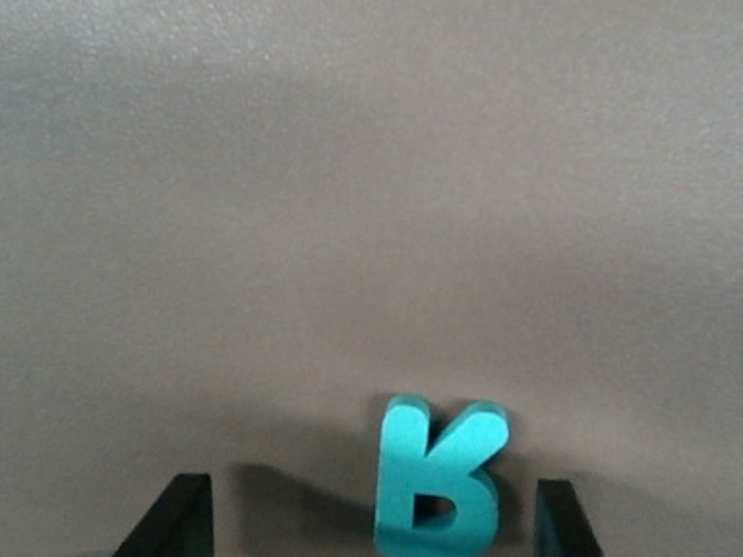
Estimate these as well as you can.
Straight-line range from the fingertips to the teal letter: 2.6 centimetres.
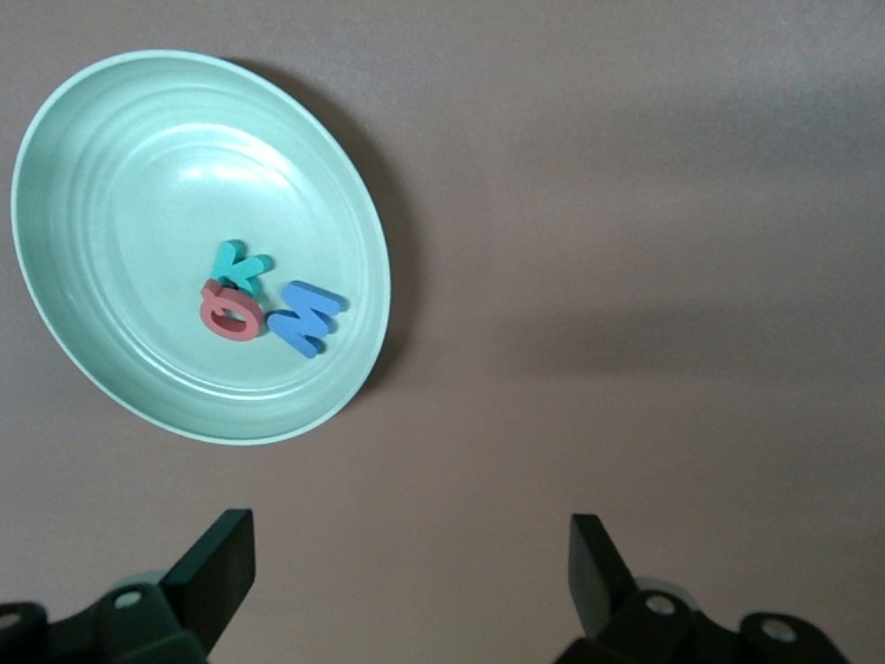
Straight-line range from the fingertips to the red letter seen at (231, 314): 18.1 centimetres.
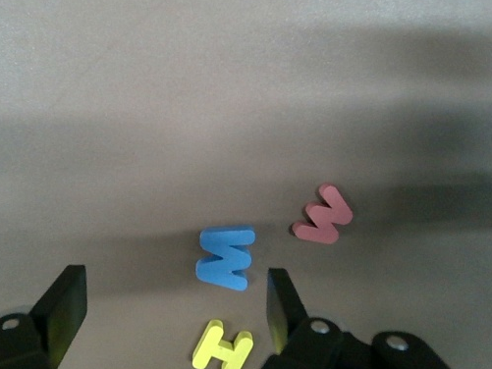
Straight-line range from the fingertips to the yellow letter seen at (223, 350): 9.3 centimetres.
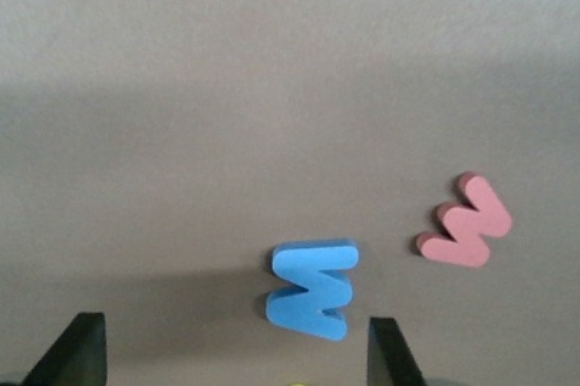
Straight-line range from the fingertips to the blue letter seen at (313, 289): 5.1 centimetres.
